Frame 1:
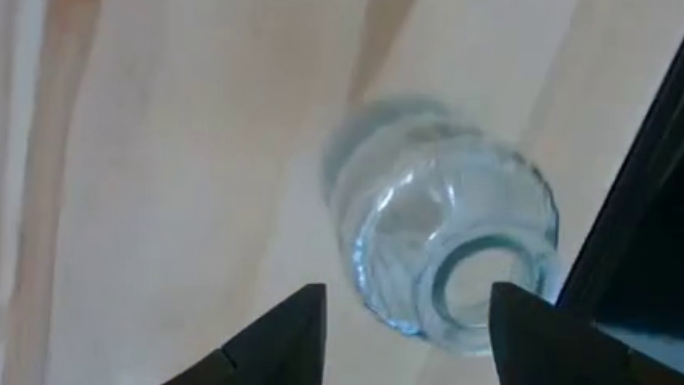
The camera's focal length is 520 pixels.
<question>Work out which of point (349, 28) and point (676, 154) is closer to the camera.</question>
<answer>point (349, 28)</answer>
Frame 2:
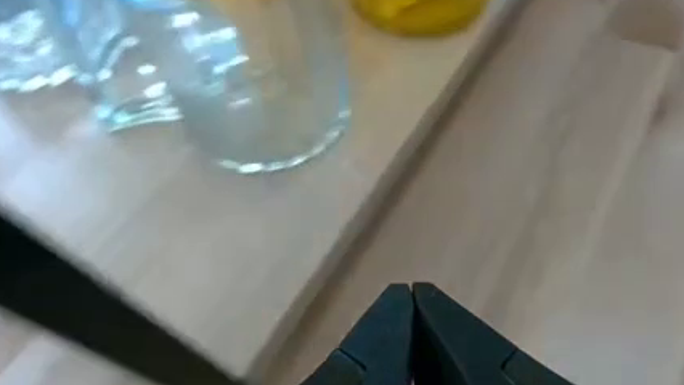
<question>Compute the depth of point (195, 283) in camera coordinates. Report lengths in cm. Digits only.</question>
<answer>16.6</answer>
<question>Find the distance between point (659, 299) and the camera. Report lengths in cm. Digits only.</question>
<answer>18.8</answer>
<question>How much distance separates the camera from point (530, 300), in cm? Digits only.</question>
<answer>19.4</answer>
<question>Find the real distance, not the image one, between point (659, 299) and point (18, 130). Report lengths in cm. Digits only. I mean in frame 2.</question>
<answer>25.8</answer>
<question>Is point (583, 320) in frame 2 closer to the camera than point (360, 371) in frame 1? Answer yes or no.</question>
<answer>Yes.</answer>
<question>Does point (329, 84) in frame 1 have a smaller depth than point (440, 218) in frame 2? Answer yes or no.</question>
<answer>Yes.</answer>
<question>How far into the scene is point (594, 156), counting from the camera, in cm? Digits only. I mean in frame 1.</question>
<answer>21.0</answer>
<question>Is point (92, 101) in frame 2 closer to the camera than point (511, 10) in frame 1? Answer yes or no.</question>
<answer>No.</answer>
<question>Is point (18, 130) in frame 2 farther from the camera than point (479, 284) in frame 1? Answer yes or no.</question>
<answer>Yes.</answer>
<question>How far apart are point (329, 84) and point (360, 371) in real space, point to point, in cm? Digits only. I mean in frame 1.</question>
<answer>12.7</answer>
